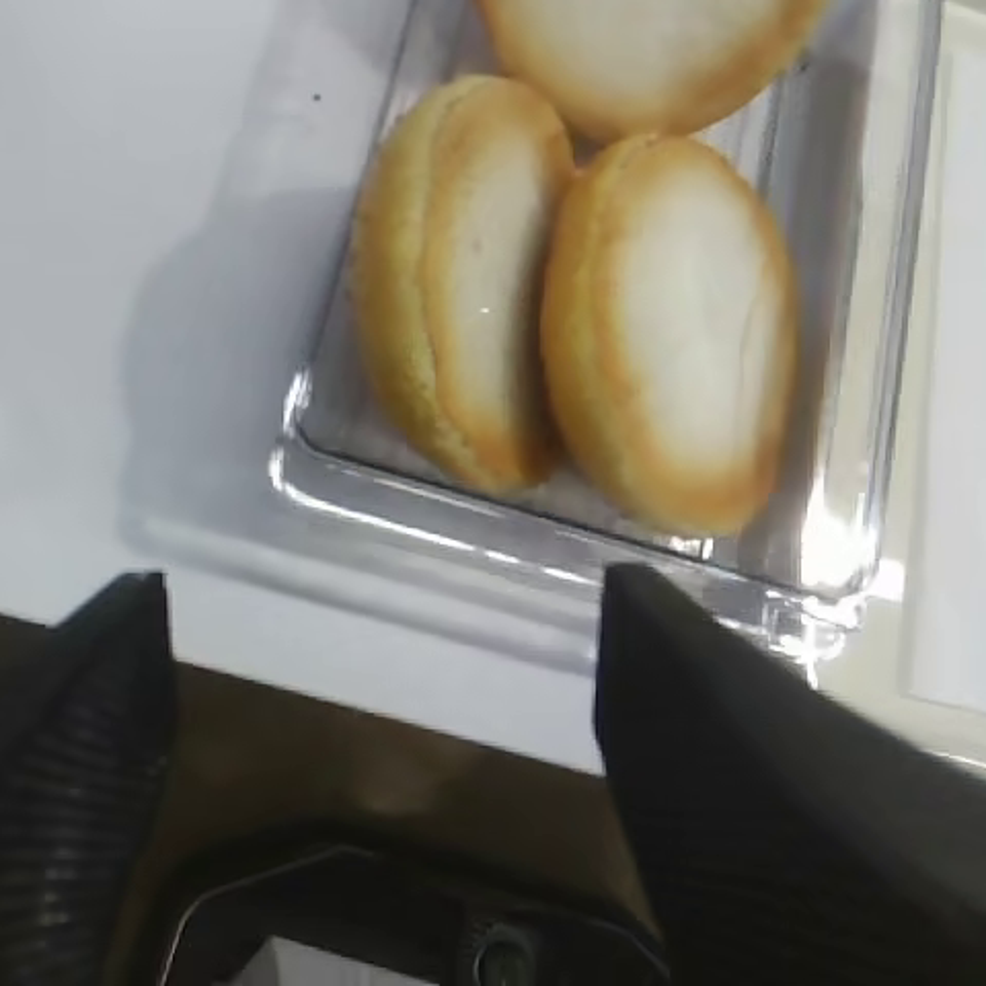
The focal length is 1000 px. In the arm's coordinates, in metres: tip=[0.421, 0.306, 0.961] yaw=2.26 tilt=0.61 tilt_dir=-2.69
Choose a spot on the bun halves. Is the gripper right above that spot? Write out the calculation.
Bun halves: pixel (578, 309)
Going straight down, the gripper lands at: (288, 674)
Offset right in the image ~ 0.053 m
Offset up in the image ~ 0.074 m
Image right, in the arm's axes = (cos(yaw), sin(yaw)) = (cos(2.26), sin(2.26)) = (-0.636, 0.772)
Image up, in the arm's axes = (-sin(yaw), cos(yaw)) = (-0.772, -0.636)
Move = offset right * image right + offset up * image up = 0.053 * (-0.636, 0.772) + 0.074 * (-0.772, -0.636) = (-0.091, -0.006) m
Goal = tip + move = (0.421, 0.306) + (-0.091, -0.006) = (0.330, 0.300) m
Distance to move = sqrt((-0.091)**2 + (-0.006)**2) = 0.091 m
Lined up (within 0.02 m)? 0.091 >= 0.02, so no
